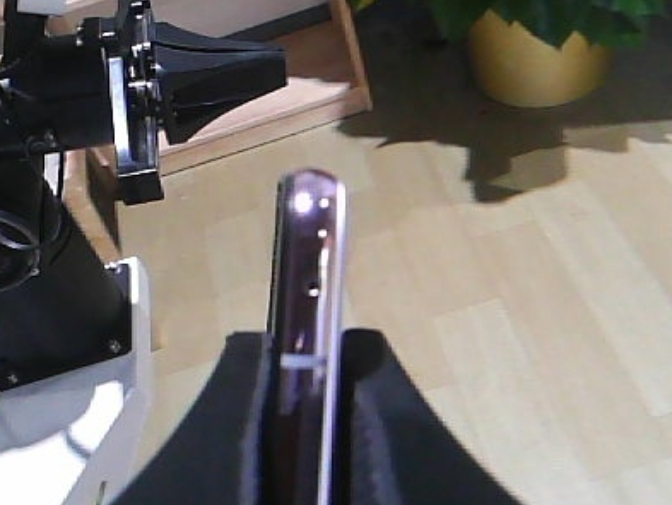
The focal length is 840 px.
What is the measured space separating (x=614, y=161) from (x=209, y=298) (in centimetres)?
81.9

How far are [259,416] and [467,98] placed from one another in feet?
5.954

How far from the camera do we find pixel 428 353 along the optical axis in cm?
144.1

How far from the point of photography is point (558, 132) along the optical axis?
1.716 metres

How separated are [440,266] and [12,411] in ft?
3.589

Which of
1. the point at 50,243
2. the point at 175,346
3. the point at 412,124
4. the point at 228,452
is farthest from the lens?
the point at 412,124

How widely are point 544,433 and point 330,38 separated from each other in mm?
1095

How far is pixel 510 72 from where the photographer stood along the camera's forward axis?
171.4 centimetres

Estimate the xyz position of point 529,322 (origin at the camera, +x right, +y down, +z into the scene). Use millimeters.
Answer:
(323, 116, 1438)

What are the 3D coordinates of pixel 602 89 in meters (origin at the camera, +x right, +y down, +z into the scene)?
(0.557, -0.339, 1.766)

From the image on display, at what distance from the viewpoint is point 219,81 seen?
433 mm

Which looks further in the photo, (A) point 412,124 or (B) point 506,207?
(A) point 412,124

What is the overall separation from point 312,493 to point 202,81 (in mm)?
359

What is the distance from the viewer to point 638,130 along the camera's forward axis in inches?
65.74

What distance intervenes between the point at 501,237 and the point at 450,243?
3.69 inches

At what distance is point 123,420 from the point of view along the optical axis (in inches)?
20.66

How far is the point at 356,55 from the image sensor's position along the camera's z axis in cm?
180.2

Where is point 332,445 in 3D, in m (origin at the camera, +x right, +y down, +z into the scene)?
(0.000, 0.021, 0.095)

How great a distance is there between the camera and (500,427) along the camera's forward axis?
4.352 feet

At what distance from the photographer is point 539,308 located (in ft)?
4.757

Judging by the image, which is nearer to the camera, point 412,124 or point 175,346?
point 175,346

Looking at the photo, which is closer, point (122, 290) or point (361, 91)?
point (122, 290)

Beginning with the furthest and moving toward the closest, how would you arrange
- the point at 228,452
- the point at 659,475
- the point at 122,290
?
1. the point at 659,475
2. the point at 122,290
3. the point at 228,452
